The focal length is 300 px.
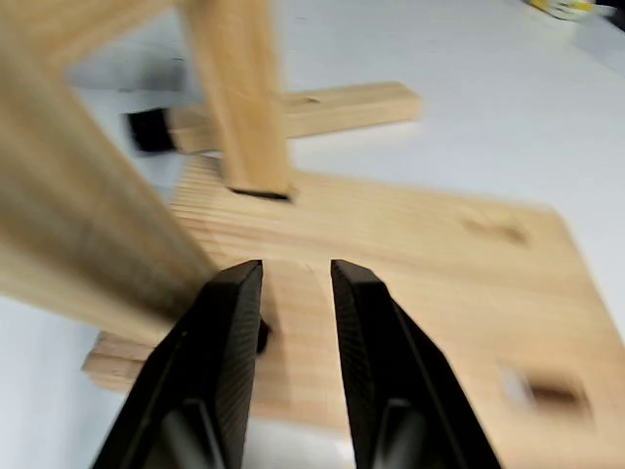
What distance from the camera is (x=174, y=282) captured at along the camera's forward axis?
0.246 feet

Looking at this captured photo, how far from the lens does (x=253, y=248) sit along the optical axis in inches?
6.14

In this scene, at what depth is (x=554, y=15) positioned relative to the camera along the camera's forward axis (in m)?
0.513

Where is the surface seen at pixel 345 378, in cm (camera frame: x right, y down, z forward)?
(1.1, 3.5, 8.1)

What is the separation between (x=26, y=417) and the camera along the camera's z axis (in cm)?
11.4

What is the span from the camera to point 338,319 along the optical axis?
9.1 cm

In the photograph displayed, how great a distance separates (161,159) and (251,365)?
18.2 cm

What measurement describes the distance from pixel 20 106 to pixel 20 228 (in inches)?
0.90

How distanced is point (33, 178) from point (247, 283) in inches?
1.89

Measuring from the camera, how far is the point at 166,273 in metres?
0.073

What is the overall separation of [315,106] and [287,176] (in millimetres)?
97

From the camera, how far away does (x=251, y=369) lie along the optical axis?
0.078 metres

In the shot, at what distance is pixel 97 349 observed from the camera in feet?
0.402

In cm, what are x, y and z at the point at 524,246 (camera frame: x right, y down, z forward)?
(13.2, -0.3, 17.7)

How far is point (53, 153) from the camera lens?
0.061 metres

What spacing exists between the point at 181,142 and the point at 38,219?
16.5cm

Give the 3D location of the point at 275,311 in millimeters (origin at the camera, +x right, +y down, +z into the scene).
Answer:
(-12, 26, 130)
